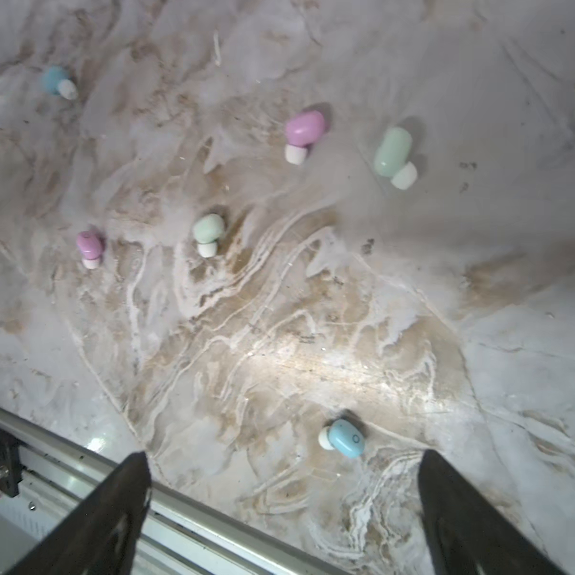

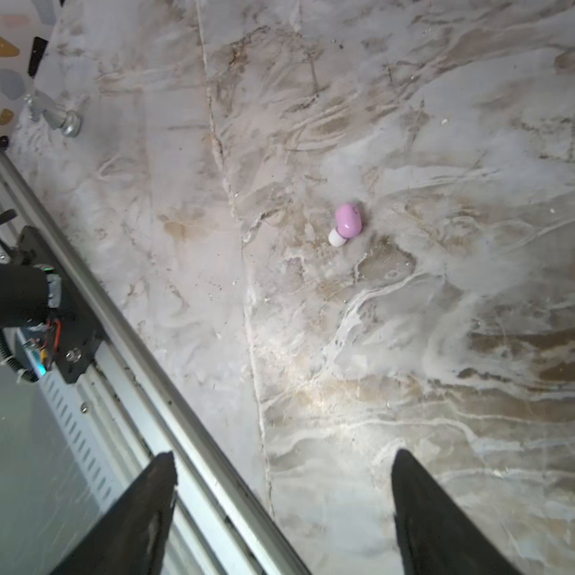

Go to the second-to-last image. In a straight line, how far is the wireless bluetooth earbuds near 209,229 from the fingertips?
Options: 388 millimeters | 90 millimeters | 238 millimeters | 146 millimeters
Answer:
146 millimeters
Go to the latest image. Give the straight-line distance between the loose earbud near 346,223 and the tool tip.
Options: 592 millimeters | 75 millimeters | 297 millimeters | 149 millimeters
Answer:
149 millimeters
